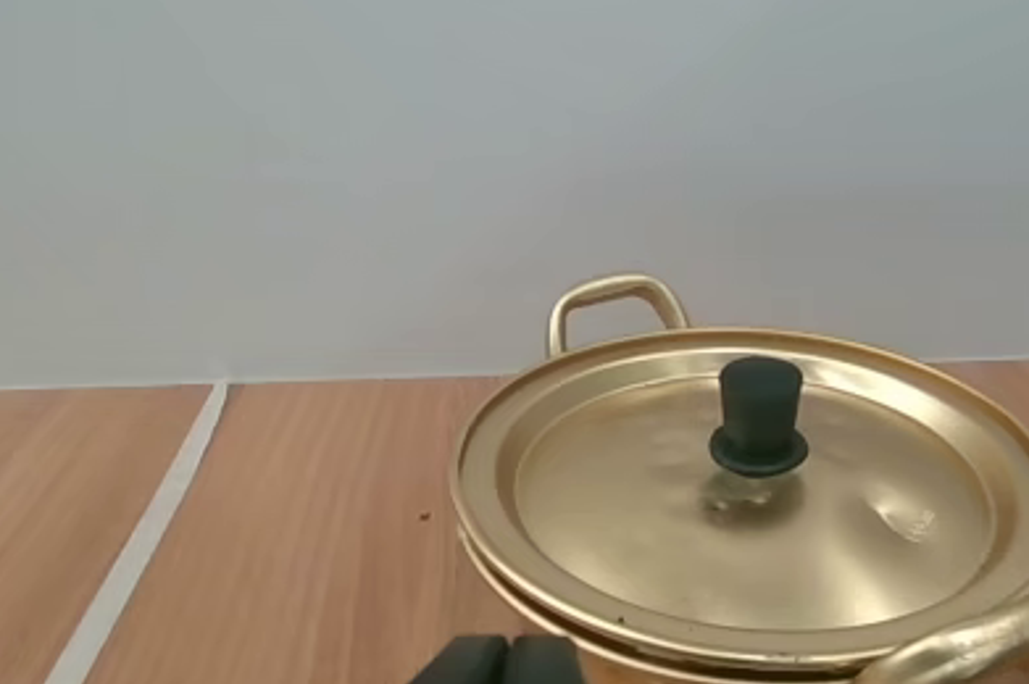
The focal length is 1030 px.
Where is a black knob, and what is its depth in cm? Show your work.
Location: (756, 440)
Opposite edges: (759, 356), (759, 477)
Size in the image = 477 - 356 = 121 px
Actual size ≈ 3.3 cm
Depth = focal length × actual size / size in the image = 1030 × 3.3 / 121 = 28.1 cm
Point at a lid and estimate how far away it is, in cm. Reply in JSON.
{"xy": [822, 503], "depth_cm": 26.9}
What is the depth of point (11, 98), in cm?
42.1
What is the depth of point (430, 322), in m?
0.484
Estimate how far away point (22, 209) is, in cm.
44.6
